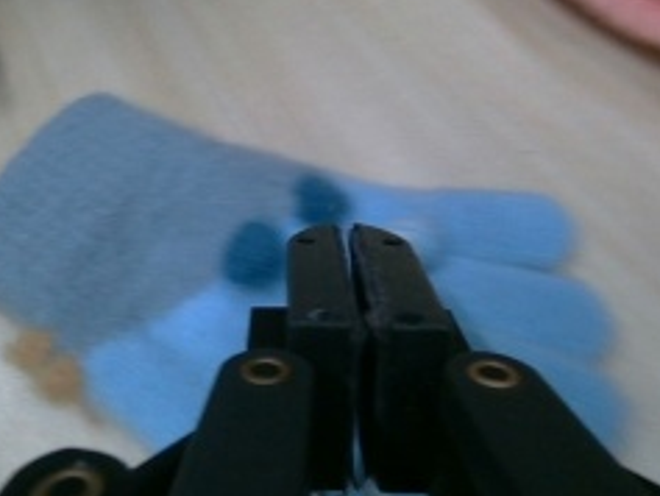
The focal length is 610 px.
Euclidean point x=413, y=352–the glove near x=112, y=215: 3 inches
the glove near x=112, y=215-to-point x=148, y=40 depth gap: 2 inches
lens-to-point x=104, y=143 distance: 6 inches
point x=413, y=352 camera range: 3 inches
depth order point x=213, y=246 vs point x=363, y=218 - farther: Point x=363, y=218
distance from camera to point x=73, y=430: 5 inches
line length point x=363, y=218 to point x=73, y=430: 3 inches
